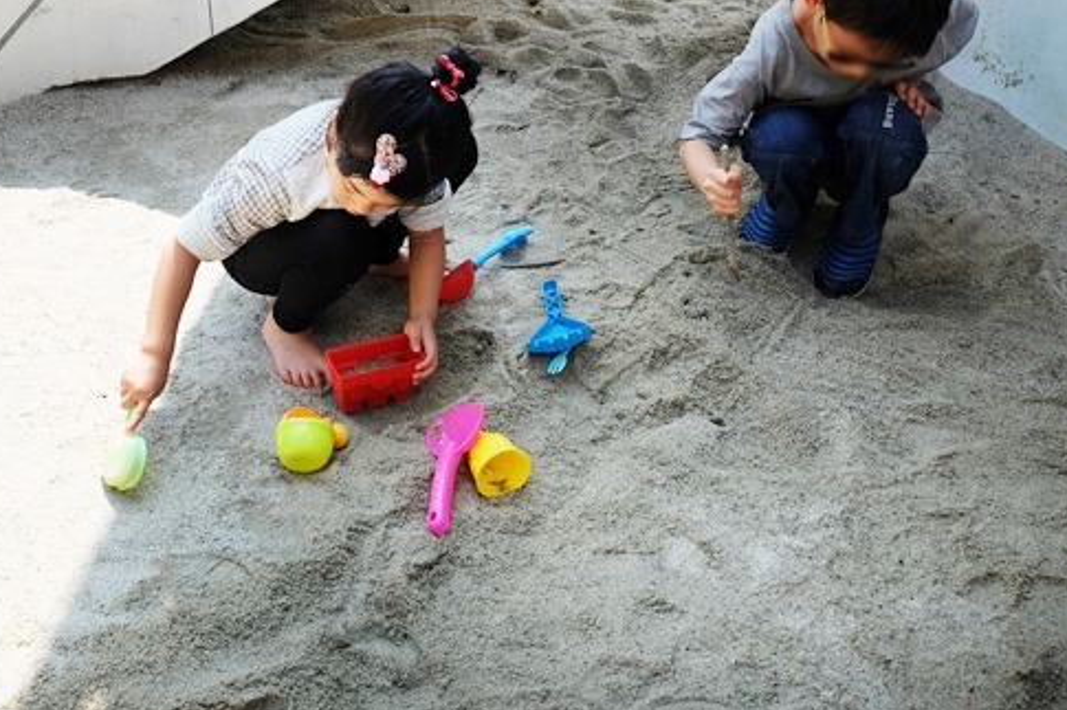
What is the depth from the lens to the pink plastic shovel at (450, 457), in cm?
181.0
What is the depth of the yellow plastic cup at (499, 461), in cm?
177.3
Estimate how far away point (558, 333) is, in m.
2.033
